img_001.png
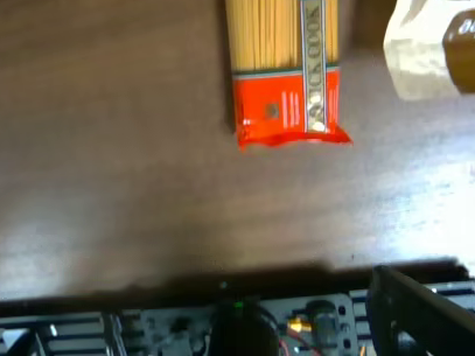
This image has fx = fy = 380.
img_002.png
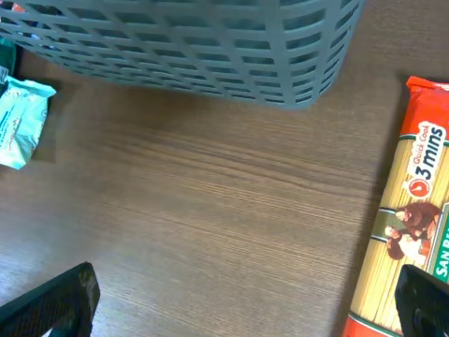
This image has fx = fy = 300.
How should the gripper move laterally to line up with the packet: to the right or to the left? left
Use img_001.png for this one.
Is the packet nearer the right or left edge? right
